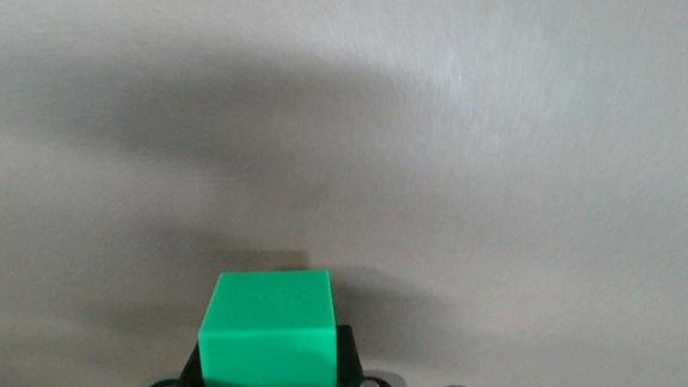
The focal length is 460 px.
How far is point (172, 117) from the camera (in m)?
0.159
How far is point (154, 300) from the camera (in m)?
0.174
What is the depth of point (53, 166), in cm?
16.4
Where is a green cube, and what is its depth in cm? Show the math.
Pixel: (266, 355)
Edges: (200, 360), (336, 354)
Size in pixels = √((336 − 200)² + (360 − 354)²) = 136 px
Physical size ≈ 3.6 cm
Depth = focal length × physical size ÷ size in pixels = 460 × 3.6 ÷ 136 = 12.2 cm
